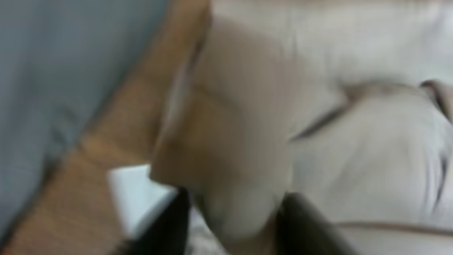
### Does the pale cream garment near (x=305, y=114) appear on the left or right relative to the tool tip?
Looks like right.

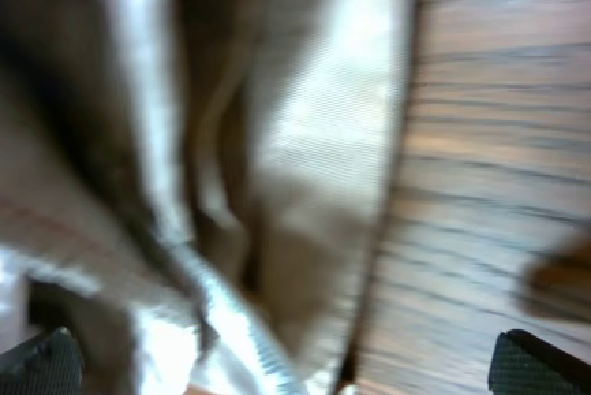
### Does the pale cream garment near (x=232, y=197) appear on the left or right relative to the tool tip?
Looks like left.

